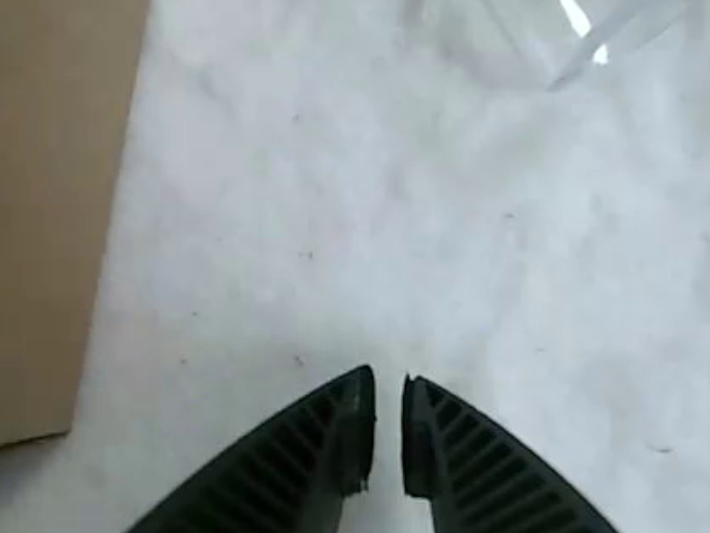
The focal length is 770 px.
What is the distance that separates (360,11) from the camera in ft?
0.614

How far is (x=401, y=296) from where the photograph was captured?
175 mm

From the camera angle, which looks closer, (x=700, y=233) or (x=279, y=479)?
(x=279, y=479)

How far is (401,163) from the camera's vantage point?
0.180 m

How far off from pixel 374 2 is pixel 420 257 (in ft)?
0.202

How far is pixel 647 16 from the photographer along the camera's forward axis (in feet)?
0.603

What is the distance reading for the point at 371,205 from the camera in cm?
17.8

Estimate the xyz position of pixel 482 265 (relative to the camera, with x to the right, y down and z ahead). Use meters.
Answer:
(0.029, 0.000, 0.177)

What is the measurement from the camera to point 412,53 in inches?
7.31

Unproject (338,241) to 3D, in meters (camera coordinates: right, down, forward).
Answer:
(-0.004, -0.006, 0.177)

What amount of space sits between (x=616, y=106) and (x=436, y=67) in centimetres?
4.5

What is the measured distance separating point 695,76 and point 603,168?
31 millimetres

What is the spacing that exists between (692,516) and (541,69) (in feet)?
0.364

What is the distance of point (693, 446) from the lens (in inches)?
6.76

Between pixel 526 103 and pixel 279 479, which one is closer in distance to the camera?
pixel 279 479

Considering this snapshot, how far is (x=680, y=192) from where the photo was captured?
180 millimetres

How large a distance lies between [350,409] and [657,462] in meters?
0.087

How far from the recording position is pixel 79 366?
16.3 cm

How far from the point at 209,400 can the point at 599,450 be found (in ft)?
0.294

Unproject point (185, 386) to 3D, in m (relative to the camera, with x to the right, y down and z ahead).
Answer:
(-0.037, 0.027, 0.173)
